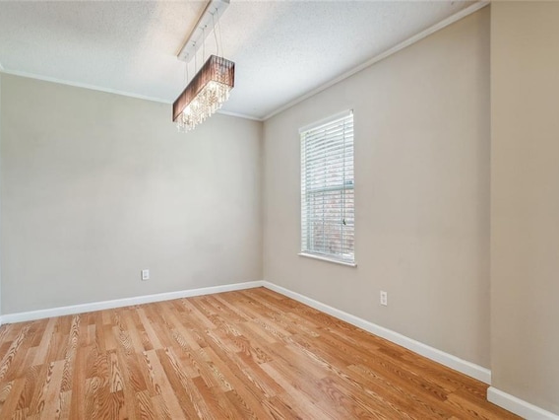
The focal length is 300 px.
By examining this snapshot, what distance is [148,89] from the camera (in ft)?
12.3

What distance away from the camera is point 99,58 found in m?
3.02

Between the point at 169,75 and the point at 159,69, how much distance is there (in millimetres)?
149

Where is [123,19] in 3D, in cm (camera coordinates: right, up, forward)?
(-119, 146, 237)

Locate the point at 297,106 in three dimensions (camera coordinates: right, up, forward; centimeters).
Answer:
(25, 137, 402)

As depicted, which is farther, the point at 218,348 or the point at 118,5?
the point at 218,348

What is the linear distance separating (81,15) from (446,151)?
2.95 meters

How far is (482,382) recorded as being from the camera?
6.57 feet

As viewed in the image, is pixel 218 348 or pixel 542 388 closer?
pixel 542 388

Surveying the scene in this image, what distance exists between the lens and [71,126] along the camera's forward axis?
363cm

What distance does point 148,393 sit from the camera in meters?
2.00

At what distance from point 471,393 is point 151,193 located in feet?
12.7

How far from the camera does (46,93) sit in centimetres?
351

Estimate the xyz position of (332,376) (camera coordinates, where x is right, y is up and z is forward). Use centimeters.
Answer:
(38, -119, 215)

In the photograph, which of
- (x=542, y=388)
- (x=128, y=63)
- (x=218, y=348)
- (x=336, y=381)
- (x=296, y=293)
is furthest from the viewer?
(x=296, y=293)

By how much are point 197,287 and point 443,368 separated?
126 inches

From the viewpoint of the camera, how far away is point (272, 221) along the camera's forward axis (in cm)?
464

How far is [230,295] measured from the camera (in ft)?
14.2

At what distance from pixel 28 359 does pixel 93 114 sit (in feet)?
8.66

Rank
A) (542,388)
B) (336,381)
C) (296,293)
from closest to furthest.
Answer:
(542,388) < (336,381) < (296,293)

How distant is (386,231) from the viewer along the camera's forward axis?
2.75 metres

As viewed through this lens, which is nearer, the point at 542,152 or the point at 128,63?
the point at 542,152

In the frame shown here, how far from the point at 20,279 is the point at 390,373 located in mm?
3833
